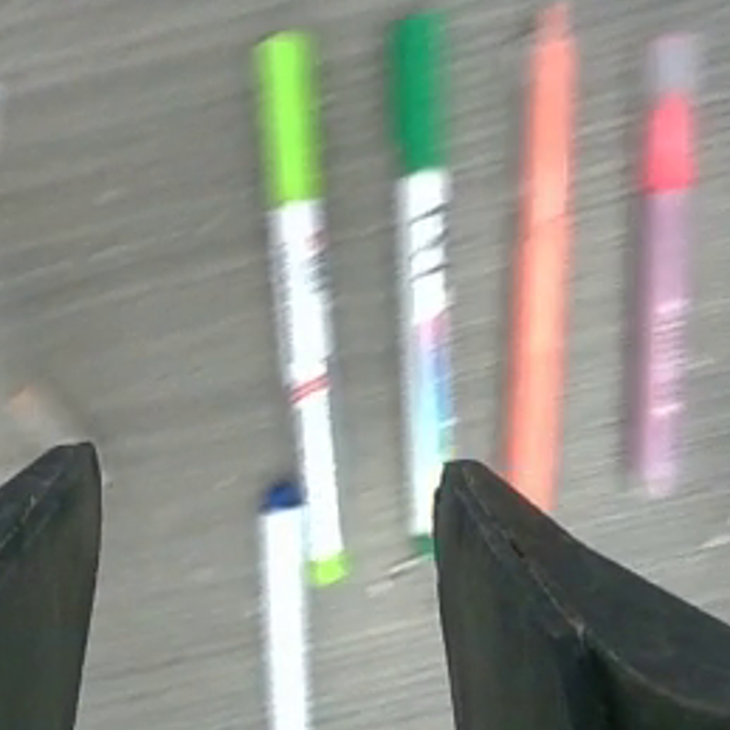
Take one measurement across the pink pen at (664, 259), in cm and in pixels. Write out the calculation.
Real size ≈ 12.1 cm
Endpoints: (655, 494), (673, 38)
Size in pixels = √((673 - 655)² + (494 - 38)²) = 456 px
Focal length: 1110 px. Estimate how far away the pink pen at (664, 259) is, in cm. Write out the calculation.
Distance from the camera = focal length · real size / size in pixels = 1110 · 12.1 / 456 = 29.5 cm
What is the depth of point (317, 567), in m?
0.292
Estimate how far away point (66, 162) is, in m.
0.291
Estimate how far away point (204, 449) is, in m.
0.297
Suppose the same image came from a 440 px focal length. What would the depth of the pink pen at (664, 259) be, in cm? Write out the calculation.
Distance from the camera = focal length · real size / size in pixels = 440 · 12.1 / 456 = 11.7 cm
